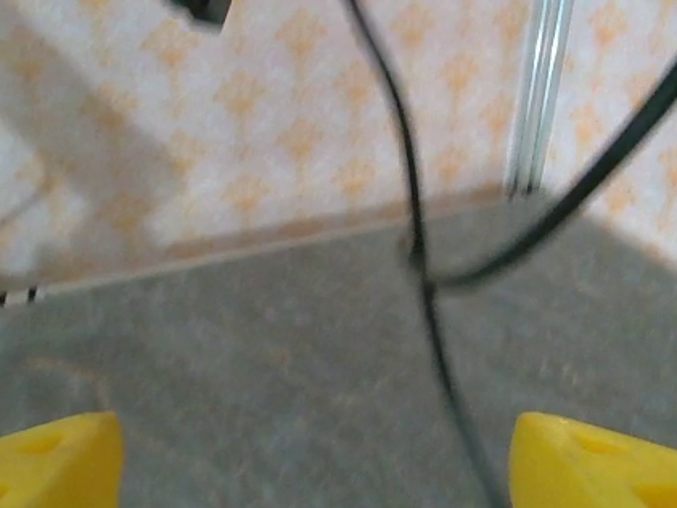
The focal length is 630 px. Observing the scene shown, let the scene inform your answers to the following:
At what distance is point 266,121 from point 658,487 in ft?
2.238

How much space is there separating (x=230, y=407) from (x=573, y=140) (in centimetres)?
57.0

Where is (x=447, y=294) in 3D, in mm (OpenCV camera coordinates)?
(109, 40, 638)

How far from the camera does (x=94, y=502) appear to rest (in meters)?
0.084

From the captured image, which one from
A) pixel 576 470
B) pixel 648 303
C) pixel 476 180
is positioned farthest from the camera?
pixel 476 180

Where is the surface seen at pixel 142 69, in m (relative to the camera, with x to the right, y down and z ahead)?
(-0.205, -0.192, 0.636)

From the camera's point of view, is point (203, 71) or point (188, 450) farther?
point (203, 71)

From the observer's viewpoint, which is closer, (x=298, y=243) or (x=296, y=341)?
(x=296, y=341)

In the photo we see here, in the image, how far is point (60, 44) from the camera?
23.33 inches

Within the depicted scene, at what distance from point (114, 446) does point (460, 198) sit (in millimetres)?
834

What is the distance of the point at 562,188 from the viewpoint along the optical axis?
856 mm

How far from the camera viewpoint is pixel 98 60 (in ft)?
2.016

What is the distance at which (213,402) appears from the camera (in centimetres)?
50.4

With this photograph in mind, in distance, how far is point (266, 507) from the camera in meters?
0.425

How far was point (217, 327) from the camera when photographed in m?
0.585

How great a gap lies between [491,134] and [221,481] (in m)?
0.600

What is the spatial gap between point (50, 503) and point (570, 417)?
48.8 centimetres

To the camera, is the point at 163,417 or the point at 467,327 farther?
the point at 467,327

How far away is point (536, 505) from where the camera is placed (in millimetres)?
88

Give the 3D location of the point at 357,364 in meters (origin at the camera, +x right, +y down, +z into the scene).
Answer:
(0.016, 0.093, 0.547)

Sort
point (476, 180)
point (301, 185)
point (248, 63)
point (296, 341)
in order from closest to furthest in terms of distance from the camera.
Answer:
point (296, 341)
point (248, 63)
point (301, 185)
point (476, 180)

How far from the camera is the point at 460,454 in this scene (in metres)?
0.466

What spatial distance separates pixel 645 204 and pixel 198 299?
51.3cm
